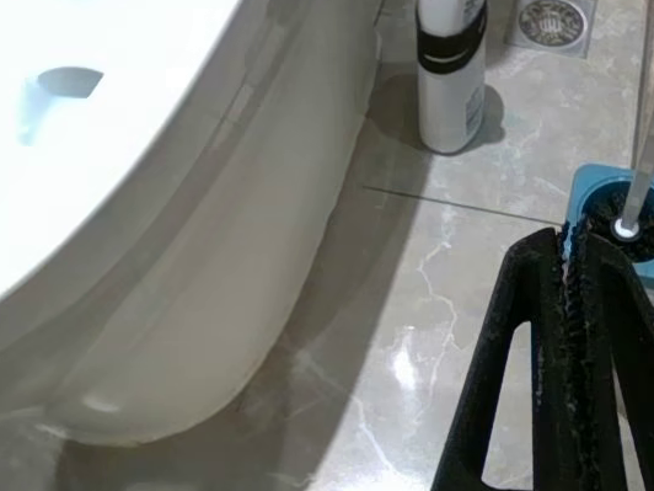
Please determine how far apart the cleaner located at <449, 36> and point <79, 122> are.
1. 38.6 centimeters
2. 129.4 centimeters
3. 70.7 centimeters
1

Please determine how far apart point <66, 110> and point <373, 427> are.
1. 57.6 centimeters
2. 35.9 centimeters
2

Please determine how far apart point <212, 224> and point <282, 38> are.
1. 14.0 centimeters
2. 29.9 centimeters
1

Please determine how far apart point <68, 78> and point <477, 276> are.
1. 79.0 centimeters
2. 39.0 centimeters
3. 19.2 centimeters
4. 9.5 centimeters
2

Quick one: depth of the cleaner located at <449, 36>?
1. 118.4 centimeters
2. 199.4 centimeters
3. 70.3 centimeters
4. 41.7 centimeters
3

